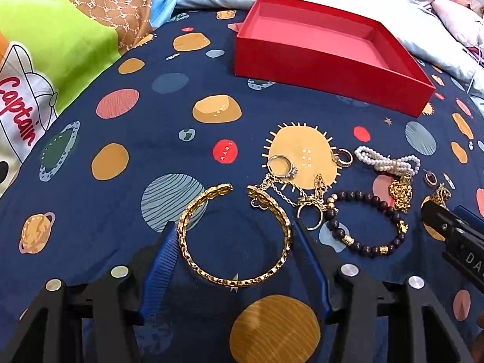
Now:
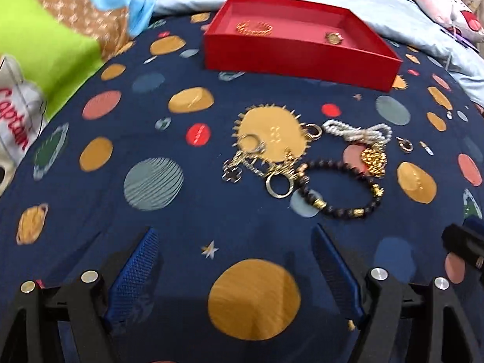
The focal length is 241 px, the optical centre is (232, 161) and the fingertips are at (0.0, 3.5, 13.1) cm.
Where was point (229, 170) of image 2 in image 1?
[258, 196]
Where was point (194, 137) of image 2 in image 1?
[220, 154]
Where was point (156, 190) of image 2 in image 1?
[177, 212]
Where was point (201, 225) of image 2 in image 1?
[225, 255]
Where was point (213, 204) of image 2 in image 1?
[240, 233]
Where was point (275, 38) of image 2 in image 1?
[308, 49]
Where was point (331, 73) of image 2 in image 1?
[363, 92]
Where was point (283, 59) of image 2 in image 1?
[315, 72]
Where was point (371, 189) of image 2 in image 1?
[397, 225]
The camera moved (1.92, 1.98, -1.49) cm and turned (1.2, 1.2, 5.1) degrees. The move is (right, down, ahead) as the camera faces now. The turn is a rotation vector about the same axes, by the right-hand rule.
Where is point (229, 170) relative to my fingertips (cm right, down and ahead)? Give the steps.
Same point in image 1: (258, 196)
Lens distortion: small
Corrected for the turn = (258, 196) rotated by (-1.2, -1.2, -5.1) degrees = (256, 199)
Parallax in y = 199 - 170 = 29 px
Pixels from centre = 199 - 161 = 38 px
Depth = (focal length · move down - pixels from centre · move ahead) / parallax = (241 · 1.98 - 38 · (-1.49)) / 29 = (477.18 - (-56.62)) / 29 = 533.8 / 29 = 18.4 cm
Right of the camera = (x - centre x) · depth / focal length = (229 - 232) · 18.4 / 241 = -0.2 cm
Down from the camera = (y - centre y) · depth / focal length = (170 - 161) · 18.4 / 241 = 0.7 cm
From the fingertips = (right, down, depth) - fingertips = (-0.2, 0.7, 18.4) - (0.0, 3.5, 13.1) = (-0.2, -2.8, 5.3) cm
Would the fingertips close on that exact spot? no
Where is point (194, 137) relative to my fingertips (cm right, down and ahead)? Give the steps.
Same point in image 1: (220, 154)
Lens distortion: small
Corrected for the turn = (220, 154) rotated by (-1.2, -1.2, -5.1) degrees = (215, 160)
Parallax in y = 160 - 137 = 23 px
Pixels from centre = 160 - 161 = -1 px
Depth = (focal length · move down - pixels from centre · move ahead) / parallax = (241 · 1.98 - (-1) · (-1.49)) / 23 = (477.18 - 1.49) / 23 = 475.69 / 23 = 20.7 cm
Right of the camera = (x - centre x) · depth / focal length = (194 - 232) · 20.7 / 241 = -3.3 cm
Down from the camera = (y - centre y) · depth / focal length = (137 - 161) · 20.7 / 241 = -2.1 cm
From the fingertips = (right, down, depth) - fingertips = (-3.3, -2.1, 20.7) - (0.0, 3.5, 13.1) = (-3.3, -5.6, 7.6) cm
Would the fingertips close on that exact spot? no
